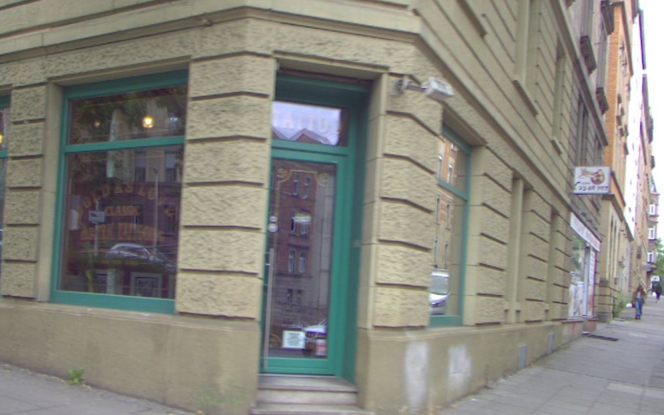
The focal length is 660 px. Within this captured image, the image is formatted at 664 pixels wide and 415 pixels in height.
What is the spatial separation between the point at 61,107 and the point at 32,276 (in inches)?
70.6

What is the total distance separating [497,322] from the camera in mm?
9850

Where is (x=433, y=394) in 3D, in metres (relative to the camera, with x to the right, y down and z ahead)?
(1.06, 1.88, 6.83)

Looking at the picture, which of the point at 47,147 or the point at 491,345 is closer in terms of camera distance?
the point at 47,147

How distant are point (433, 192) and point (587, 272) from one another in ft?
55.0

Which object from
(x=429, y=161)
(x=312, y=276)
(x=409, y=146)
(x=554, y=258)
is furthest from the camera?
(x=554, y=258)

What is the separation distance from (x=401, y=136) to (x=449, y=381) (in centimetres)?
280

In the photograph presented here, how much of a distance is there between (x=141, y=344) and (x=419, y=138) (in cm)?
321

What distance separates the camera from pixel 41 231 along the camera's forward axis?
679cm

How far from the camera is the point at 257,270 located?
5.72m

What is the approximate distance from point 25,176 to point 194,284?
8.52ft

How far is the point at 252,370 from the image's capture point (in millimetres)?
5558

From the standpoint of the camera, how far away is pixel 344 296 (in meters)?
6.59

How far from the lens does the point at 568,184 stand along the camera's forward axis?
650 inches

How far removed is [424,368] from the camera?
6.57 meters

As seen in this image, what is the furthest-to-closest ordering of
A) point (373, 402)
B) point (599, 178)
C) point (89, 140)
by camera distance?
point (599, 178)
point (89, 140)
point (373, 402)

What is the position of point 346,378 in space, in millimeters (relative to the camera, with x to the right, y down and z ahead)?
(147, 1644, 6465)

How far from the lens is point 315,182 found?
10794mm

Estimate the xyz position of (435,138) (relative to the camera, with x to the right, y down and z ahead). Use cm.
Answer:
(104, -66, 690)

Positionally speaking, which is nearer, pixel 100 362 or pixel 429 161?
pixel 100 362

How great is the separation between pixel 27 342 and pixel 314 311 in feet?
11.7

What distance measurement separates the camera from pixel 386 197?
6.13 m

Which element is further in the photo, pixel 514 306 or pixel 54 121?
pixel 514 306
